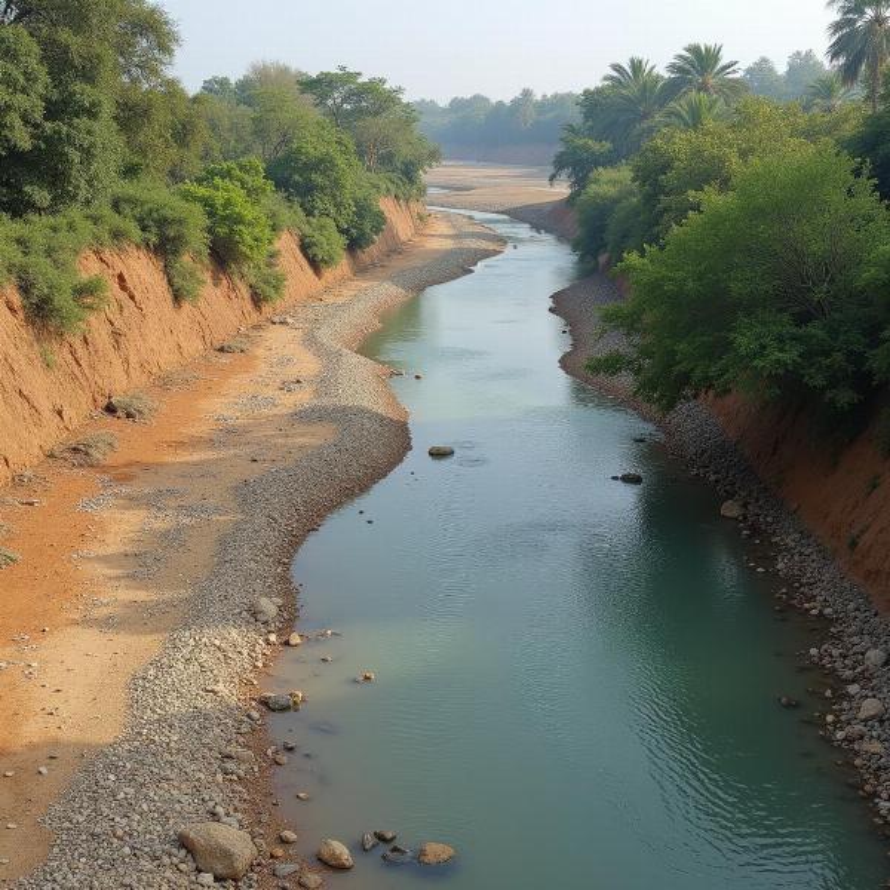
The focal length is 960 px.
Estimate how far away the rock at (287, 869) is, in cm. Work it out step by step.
Endpoints: (272, 870), (298, 869)
True span ~ 35.6 cm
Apparent span = sqrt((298 - 272)**2 + (870 - 869)**2) = 26 px
Depth = focal length * true span / apparent span = 960 * 35.6 / 26 = 1314.5 cm
